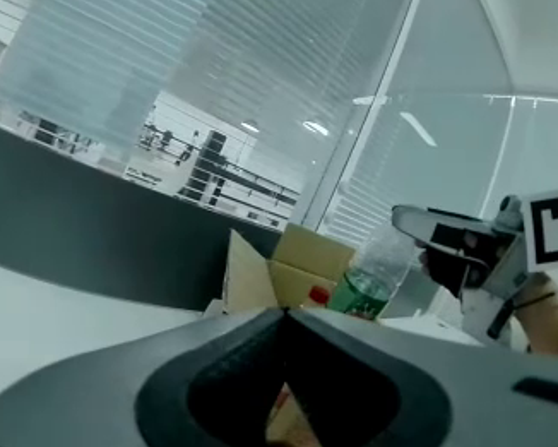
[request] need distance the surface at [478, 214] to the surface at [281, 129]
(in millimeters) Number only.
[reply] 1519
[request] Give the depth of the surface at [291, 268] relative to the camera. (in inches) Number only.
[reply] 21.7
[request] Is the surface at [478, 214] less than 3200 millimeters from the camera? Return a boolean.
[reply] True
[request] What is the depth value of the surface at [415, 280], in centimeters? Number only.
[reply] 111.0
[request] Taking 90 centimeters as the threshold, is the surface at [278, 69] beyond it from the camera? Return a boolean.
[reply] False
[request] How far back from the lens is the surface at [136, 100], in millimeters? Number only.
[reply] 429
